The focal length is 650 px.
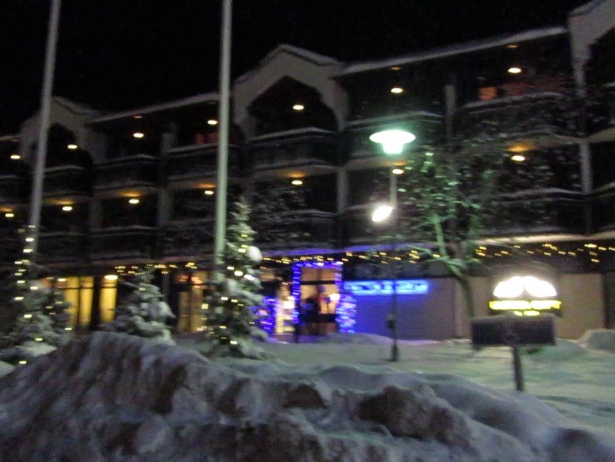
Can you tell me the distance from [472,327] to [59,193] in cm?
2896

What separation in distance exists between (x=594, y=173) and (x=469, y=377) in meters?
13.5

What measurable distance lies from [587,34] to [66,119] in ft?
83.1

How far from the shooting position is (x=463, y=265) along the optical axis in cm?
1728

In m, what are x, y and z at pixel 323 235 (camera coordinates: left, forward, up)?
(-0.62, 25.16, -0.19)

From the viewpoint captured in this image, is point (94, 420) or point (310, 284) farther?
point (310, 284)

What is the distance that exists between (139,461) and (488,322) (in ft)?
14.9

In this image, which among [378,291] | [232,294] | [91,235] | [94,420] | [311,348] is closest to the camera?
[94,420]

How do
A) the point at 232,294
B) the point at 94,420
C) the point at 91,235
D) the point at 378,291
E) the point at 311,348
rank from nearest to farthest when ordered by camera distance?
1. the point at 94,420
2. the point at 232,294
3. the point at 311,348
4. the point at 378,291
5. the point at 91,235

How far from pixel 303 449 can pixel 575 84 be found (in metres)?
20.5

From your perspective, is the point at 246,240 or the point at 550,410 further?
the point at 246,240

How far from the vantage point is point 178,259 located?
1165 inches

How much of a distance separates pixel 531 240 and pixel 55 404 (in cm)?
1844

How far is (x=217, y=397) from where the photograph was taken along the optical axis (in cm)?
614

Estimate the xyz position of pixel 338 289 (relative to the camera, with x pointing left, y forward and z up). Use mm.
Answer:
(-1243, 26536, -2373)

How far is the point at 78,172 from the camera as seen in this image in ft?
108

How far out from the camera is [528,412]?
5.77m

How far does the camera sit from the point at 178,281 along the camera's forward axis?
30.8 meters

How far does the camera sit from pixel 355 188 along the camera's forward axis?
1022 inches

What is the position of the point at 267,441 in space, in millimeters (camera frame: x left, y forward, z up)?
(311, 5077, -1639)

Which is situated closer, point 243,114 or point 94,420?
point 94,420

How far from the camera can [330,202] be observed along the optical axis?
85.7 feet

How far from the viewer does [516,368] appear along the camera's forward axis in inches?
331
